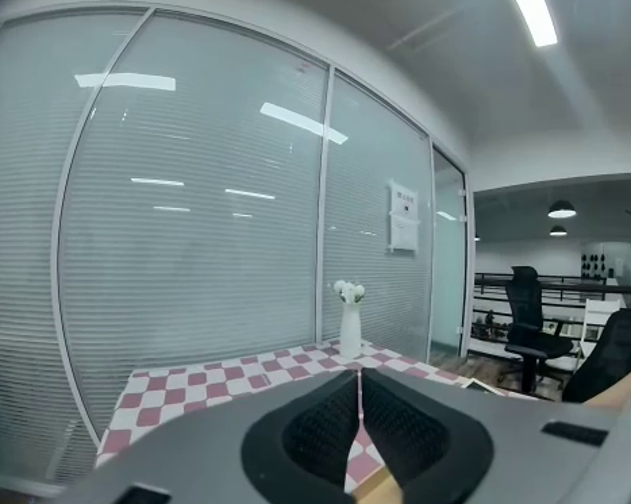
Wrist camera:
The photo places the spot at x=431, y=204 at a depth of 1.55 meters.
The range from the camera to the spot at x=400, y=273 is 1.32 meters.
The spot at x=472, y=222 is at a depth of 2.04 meters.
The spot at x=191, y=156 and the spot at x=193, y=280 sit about 0.49 meters from each other.
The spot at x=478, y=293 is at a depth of 3.14 meters.
